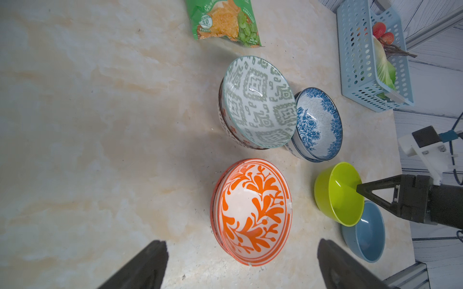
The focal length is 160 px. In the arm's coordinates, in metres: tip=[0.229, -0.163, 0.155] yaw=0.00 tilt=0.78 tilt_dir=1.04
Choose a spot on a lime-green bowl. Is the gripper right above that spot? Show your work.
Lime-green bowl: pixel (338, 199)
Spot straight below the gripper: (187, 208)
Error right in the image ≈ 0.304 m
Error up in the image ≈ 0.001 m
Image right, in the arm's axes = (cos(yaw), sin(yaw)) = (cos(0.00), sin(0.00)) = (1.000, 0.000)
Image up, in the arm's axes = (-sin(yaw), cos(yaw)) = (0.000, 1.000)
Move = error right * image right + error up * image up = 0.304 * (1.000, 0.000) + 0.001 * (0.000, 1.000) = (0.304, 0.001) m
New position = tip + move = (0.229, -0.163) + (0.304, 0.001) = (0.533, -0.162) m
Length of the move = sqrt(0.304^2 + 0.001^2) = 0.304 m
Lined up (within 0.02 m)? 0.304 >= 0.02, so no
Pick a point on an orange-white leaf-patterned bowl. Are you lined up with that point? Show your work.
Orange-white leaf-patterned bowl: pixel (251, 215)
Spot straight below the gripper: (187, 208)
Error right in the image ≈ 0.087 m
Error up in the image ≈ -0.011 m
Image right, in the arm's axes = (cos(yaw), sin(yaw)) = (cos(0.00), sin(0.00)) = (1.000, 0.000)
Image up, in the arm's axes = (-sin(yaw), cos(yaw)) = (0.000, 1.000)
Move = error right * image right + error up * image up = 0.087 * (1.000, 0.000) + (-0.011) * (0.000, 1.000) = (0.087, -0.011) m
New position = tip + move = (0.229, -0.163) + (0.087, -0.011) = (0.316, -0.174) m
Length of the move = sqrt(0.087^2 + (-0.011)^2) = 0.088 m
Lined up (within 0.02 m)? 0.088 >= 0.02, so no
